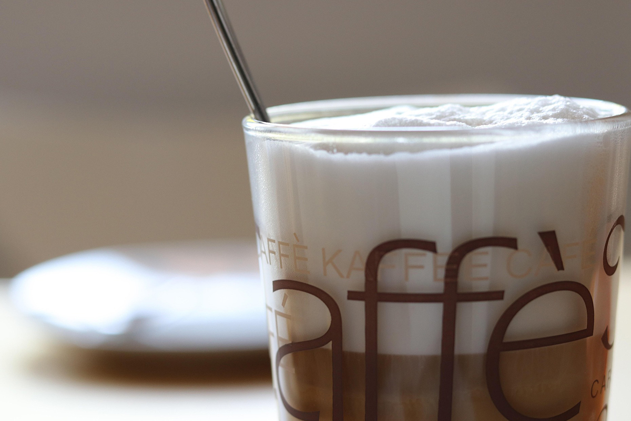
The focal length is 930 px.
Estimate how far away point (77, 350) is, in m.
0.316
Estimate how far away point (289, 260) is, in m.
0.205
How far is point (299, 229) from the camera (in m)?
0.201
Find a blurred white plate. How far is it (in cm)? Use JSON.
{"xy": [151, 298], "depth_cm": 35.5}
